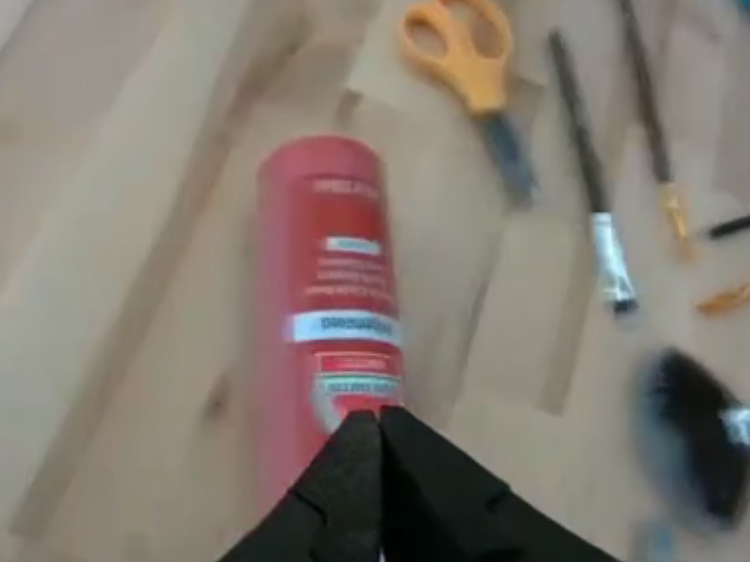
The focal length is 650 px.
Query: In the camera image, which one lacks the other on its left side: the red bottle at (330, 328) or the orange scissors?
Result: The red bottle
Query: For someone standing across from the camera and looking straight back at it, is the red bottle at (330, 328) to the left or right of the orange scissors?
Result: Right
Query: Towing the red bottle at (330, 328) and the orange scissors away from the lens together, is the red bottle at (330, 328) the trailing one?
Result: Yes
Query: Suppose someone insists the red bottle at (330, 328) is not closer to the camera than the orange scissors. Are they wrong or right?
Result: Wrong
